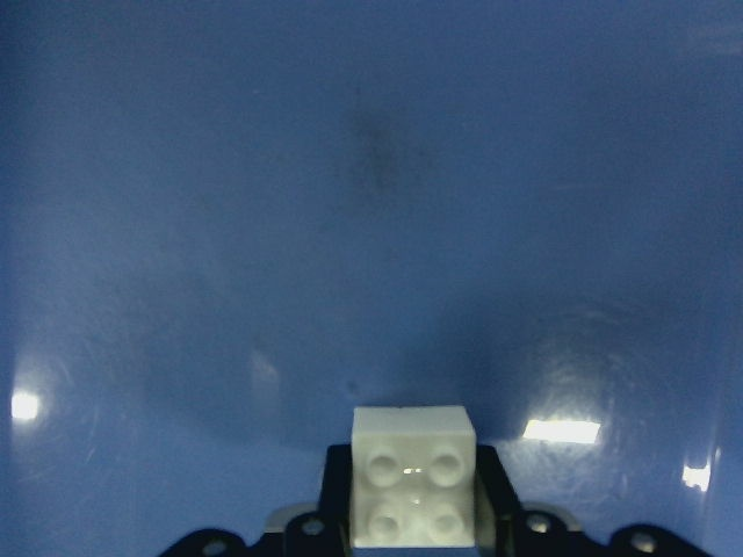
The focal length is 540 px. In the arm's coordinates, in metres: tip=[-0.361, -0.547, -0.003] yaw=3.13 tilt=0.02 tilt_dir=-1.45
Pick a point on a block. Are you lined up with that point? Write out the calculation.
Block: pixel (413, 453)
Spot straight below the gripper: (416, 473)
Gap right in the picture ≈ -0.001 m
Gap up in the picture ≈ 0.014 m
Picture right, in the arm's axes = (cos(yaw), sin(yaw)) = (cos(3.13), sin(3.13)) = (-1.000, 0.012)
Picture up, in the arm's axes = (-sin(yaw), cos(yaw)) = (-0.012, -1.000)
Move = gap right × picture right + gap up × picture up = -0.001 × (-1.000, 0.012) + 0.014 × (-0.012, -1.000) = (0.001, -0.014) m
Goal = tip + move = (-0.361, -0.547) + (0.001, -0.014) = (-0.360, -0.561) m
Distance to move = √(0.001² + (-0.014)²) = 0.014 m
Lined up (within 0.02 m)? 0.014 < 0.02, so yes
